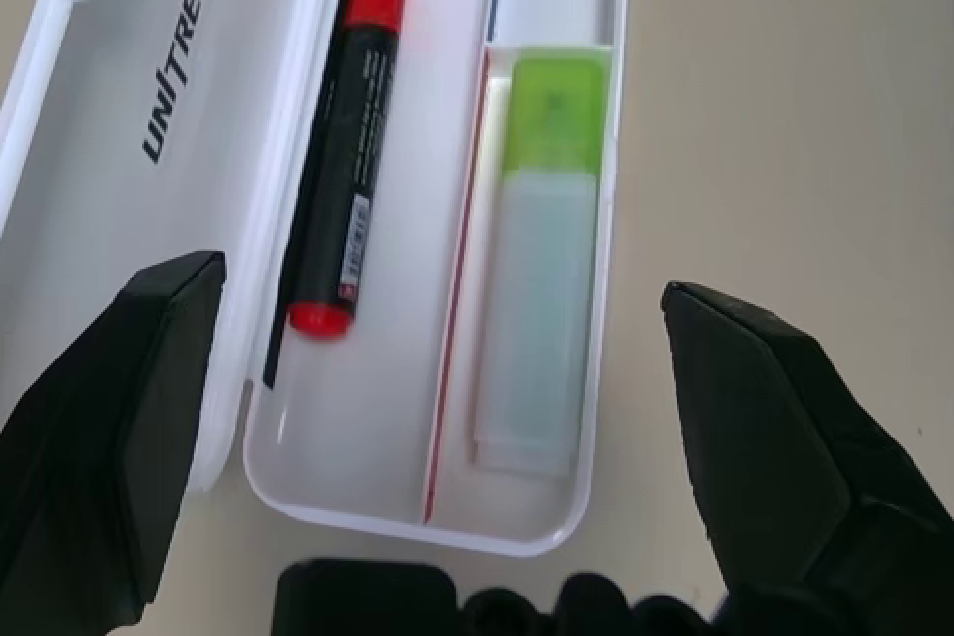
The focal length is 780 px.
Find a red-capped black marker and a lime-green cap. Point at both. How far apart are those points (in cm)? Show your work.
Red-capped black marker: pixel (338, 230), depth ≈ 21.2 cm
Lime-green cap: pixel (557, 87), depth ≈ 21.8 cm
Difference in the image plane ≈ 7.3 cm
Depth difference = 21.8 - 21.2 = 0.6 cm
Total distance = √(difference in the image plane² + depth difference²) = √(7.3² + 0.6²) = 7.3 cm
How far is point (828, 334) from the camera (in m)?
0.195
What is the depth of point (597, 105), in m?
0.213
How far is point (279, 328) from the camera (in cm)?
21.3
